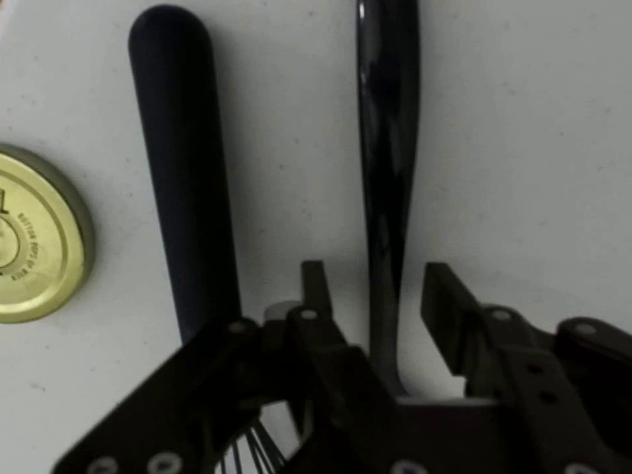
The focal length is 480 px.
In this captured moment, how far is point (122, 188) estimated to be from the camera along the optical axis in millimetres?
165

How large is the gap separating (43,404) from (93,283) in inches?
2.52

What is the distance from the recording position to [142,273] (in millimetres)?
177

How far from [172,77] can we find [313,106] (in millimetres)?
45

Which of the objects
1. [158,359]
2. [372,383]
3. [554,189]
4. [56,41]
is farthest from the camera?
[158,359]

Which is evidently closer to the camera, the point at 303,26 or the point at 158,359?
the point at 303,26

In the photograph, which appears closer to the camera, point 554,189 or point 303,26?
point 303,26

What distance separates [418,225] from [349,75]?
0.057 meters

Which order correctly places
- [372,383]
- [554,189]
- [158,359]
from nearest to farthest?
[372,383] < [554,189] < [158,359]

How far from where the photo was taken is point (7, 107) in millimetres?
155

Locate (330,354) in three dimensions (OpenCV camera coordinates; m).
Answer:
(0.003, 0.025, 0.101)

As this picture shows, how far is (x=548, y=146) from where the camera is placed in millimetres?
164

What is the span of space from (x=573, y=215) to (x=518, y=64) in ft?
0.186

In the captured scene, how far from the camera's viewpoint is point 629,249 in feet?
0.589

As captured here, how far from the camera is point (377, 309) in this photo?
175 mm

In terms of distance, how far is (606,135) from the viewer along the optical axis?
0.538 ft

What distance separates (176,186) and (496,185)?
4.18 inches

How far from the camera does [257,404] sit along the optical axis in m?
0.119

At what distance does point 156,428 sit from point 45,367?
0.442 ft

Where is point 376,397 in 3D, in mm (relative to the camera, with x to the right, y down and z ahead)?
(11, 29, 89)

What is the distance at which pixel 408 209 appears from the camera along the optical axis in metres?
0.165

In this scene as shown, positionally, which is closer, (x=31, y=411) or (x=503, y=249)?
(x=503, y=249)

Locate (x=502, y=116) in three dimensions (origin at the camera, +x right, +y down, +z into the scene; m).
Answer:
(0.060, -0.039, 0.160)
